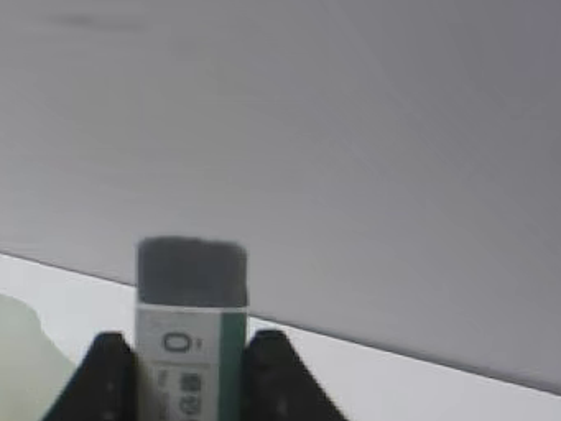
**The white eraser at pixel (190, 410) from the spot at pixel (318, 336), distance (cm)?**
33.1cm.

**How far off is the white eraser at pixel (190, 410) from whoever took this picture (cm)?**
11.0cm.

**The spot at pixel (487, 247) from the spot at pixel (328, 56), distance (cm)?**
11.4cm.

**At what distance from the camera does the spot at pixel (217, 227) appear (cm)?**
42.7cm.

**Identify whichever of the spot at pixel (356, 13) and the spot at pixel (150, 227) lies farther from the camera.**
The spot at pixel (150, 227).

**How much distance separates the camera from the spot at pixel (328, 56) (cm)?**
35.1cm.

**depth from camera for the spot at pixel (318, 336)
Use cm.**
43.7cm.

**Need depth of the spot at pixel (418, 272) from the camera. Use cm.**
39.9cm.

